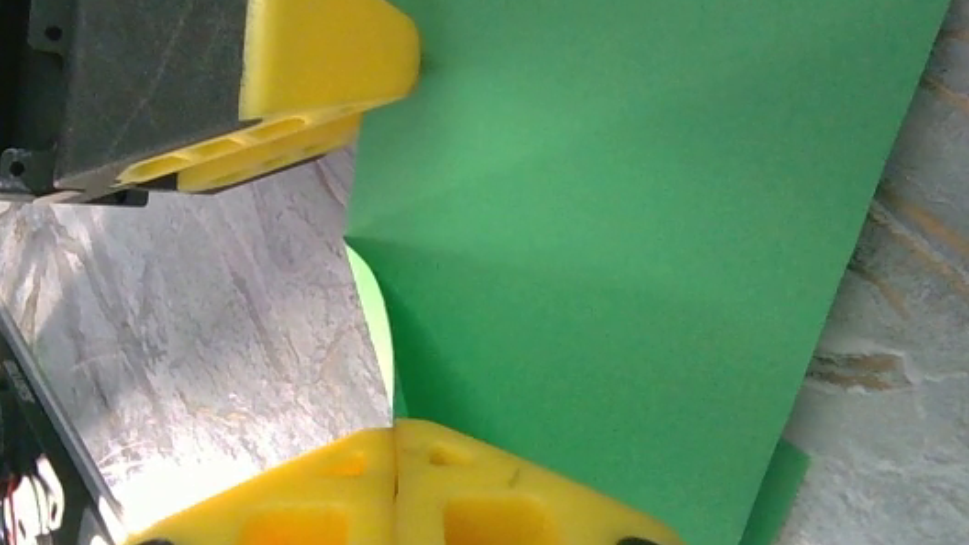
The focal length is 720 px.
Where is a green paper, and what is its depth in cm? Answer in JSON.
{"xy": [676, 0], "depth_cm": 12.9}
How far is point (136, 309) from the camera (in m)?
0.306
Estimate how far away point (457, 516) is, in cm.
7.0
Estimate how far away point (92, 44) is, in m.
0.123
